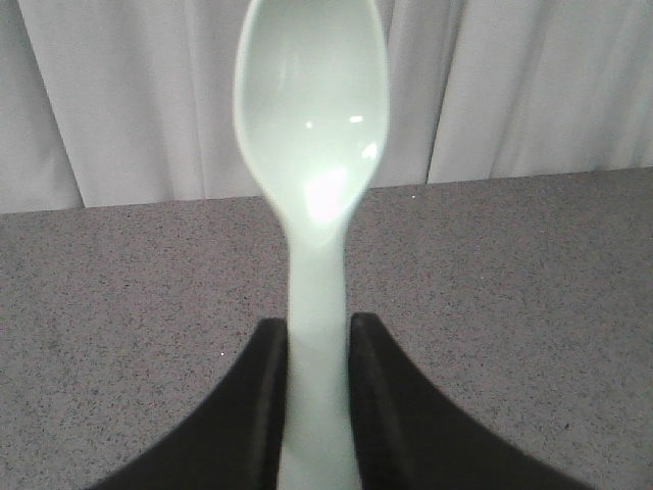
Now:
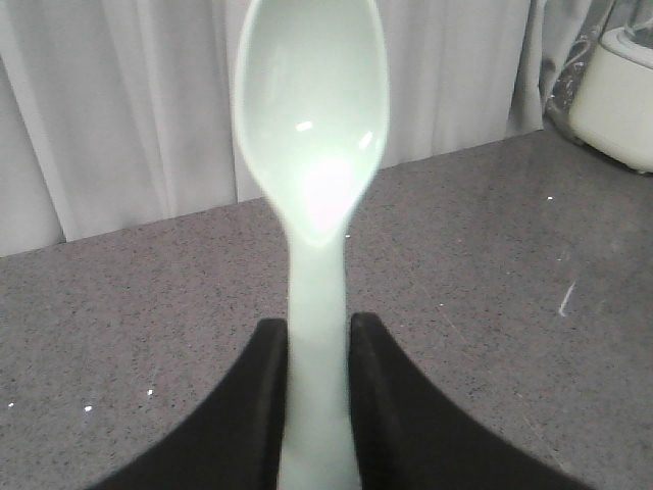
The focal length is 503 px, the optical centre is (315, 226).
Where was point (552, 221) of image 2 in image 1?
out of view
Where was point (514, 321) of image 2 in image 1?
out of view
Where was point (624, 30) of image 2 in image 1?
out of view
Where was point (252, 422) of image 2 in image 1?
on the gripper
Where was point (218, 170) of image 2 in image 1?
[420, 150]
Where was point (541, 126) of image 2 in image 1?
out of view
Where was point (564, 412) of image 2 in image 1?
out of view
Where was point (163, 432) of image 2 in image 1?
hidden
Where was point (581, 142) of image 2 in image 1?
out of view
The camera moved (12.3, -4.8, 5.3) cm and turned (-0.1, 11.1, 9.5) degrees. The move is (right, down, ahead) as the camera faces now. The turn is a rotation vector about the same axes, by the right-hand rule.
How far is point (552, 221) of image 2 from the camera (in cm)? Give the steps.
In image 1: out of view, so can't triangulate
Depth ≈ 70.3 cm
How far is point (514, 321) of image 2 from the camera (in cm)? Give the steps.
In image 1: out of view, so can't triangulate
Depth ≈ 57.0 cm
